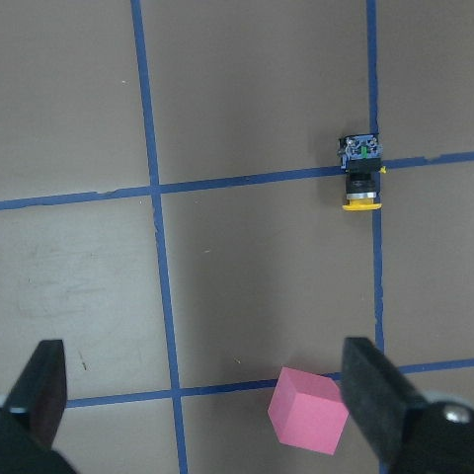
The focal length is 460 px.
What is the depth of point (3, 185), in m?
0.496
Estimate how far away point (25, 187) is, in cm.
49.7
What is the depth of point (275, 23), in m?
0.470
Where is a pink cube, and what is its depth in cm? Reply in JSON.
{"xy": [307, 412], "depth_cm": 47.4}
